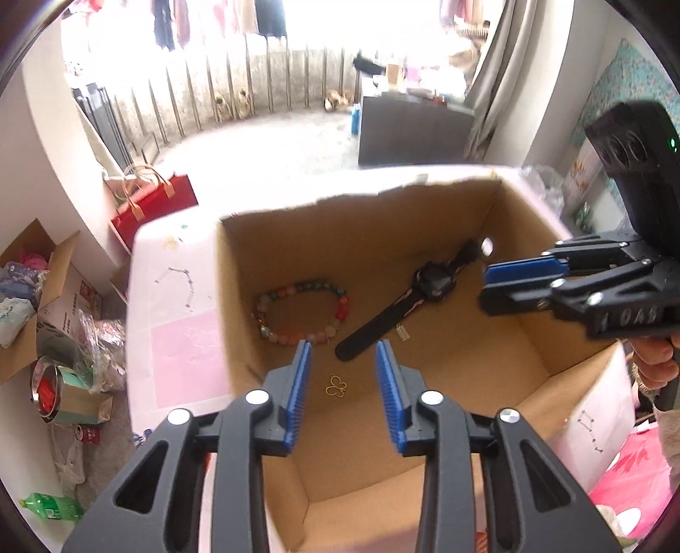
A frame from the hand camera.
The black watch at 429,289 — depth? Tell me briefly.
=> The camera sees the black watch at 429,289 at a depth of 25.9 centimeters.
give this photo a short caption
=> gripper over a box of small accessories
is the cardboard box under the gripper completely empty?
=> no, it has things in it
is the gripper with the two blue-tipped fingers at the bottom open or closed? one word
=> open
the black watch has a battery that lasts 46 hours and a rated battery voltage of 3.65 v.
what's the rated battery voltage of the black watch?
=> the black watch's rated battery voltage is 3.65 v.
